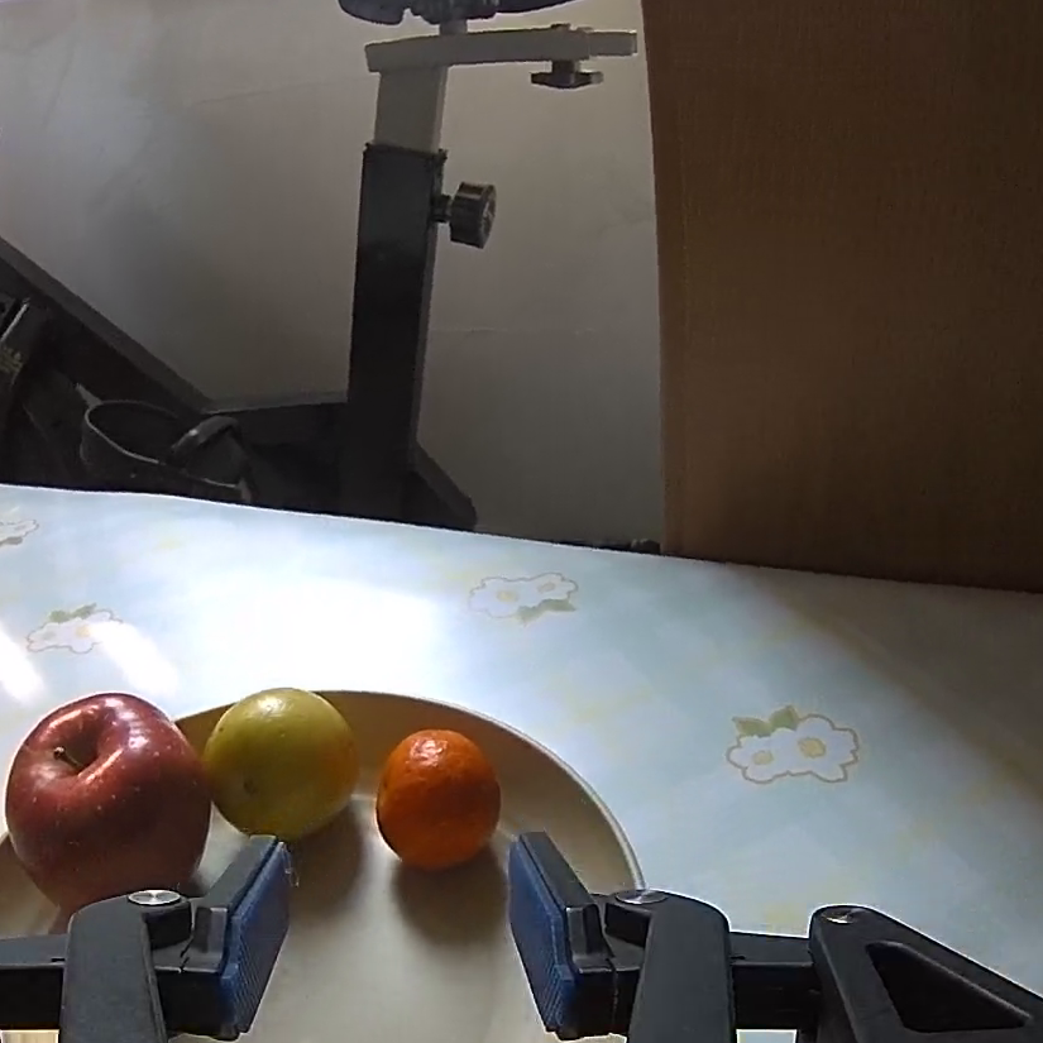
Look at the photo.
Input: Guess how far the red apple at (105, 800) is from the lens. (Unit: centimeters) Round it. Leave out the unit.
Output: 24
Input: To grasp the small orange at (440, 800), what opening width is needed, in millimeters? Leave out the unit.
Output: 36
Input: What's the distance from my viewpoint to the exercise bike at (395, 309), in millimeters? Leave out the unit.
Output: 764
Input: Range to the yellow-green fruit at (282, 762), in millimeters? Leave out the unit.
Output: 274
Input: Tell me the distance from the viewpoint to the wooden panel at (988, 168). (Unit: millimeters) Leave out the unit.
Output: 284
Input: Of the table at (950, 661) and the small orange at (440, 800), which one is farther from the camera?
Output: table
